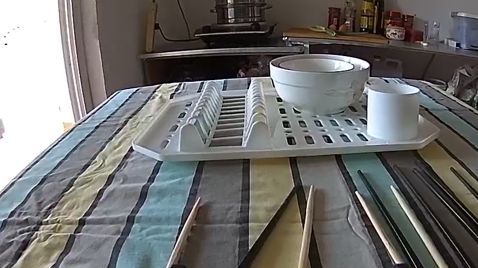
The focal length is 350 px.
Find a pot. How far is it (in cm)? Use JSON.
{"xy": [241, 6], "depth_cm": 141.8}
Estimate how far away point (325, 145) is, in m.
0.405
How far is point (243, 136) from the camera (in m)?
0.437
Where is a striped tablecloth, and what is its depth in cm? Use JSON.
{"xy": [80, 243], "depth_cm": 25.4}
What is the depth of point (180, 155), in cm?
36.6
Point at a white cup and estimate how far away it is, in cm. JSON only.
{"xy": [392, 112], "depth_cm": 39.9}
